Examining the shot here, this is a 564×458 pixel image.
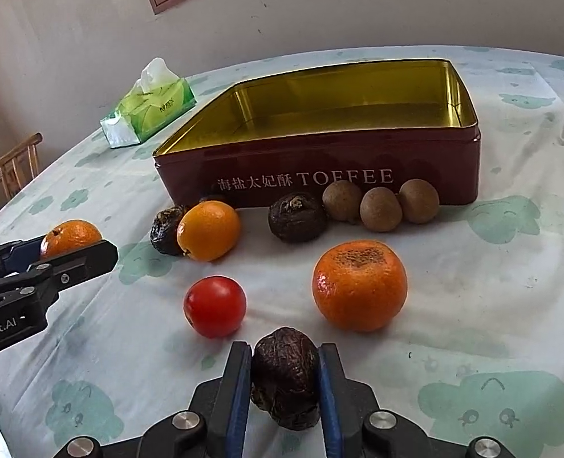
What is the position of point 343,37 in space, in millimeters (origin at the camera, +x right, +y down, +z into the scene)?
(137, -442, 711)

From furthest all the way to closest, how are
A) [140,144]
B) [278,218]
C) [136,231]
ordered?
[140,144] → [136,231] → [278,218]

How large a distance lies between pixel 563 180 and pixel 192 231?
0.256 metres

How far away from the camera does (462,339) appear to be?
0.432ft

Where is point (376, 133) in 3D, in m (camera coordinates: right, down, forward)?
(0.053, -0.055, 0.191)

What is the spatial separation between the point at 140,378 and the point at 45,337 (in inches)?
4.39

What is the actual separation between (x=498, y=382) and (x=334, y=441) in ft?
0.291

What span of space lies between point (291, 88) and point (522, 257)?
29.7 centimetres

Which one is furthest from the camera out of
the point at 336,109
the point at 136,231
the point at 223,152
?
the point at 336,109

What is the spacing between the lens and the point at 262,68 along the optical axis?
652 millimetres

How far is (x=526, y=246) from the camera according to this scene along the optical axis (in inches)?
6.21

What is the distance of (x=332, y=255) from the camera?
0.499 ft

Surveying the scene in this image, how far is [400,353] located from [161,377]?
0.382ft

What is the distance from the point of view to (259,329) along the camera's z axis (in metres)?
0.167

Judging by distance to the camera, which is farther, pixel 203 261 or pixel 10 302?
pixel 203 261

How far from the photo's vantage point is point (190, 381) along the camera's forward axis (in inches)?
6.03

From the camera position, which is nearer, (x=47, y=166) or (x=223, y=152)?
(x=223, y=152)

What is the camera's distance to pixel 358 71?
1.100 feet

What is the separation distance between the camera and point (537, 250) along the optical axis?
15.3cm

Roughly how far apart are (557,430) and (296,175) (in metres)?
0.201

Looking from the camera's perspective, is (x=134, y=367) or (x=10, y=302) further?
(x=134, y=367)

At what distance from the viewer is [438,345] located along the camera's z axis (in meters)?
0.134

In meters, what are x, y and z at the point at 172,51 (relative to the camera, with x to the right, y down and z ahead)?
(-0.337, -0.561, 0.958)
